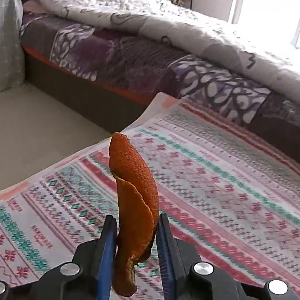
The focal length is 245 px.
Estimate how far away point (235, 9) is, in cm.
210.6
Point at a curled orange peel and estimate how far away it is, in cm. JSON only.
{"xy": [133, 203], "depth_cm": 11.0}
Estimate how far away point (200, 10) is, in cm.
232.4
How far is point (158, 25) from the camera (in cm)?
73.8
